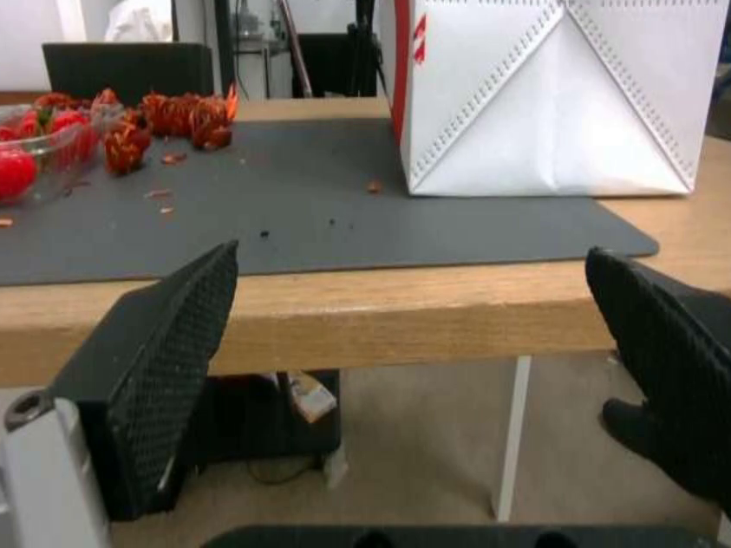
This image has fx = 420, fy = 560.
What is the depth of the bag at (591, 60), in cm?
27.2
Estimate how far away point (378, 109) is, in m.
0.644
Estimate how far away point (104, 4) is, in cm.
79.8
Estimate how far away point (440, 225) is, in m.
0.244
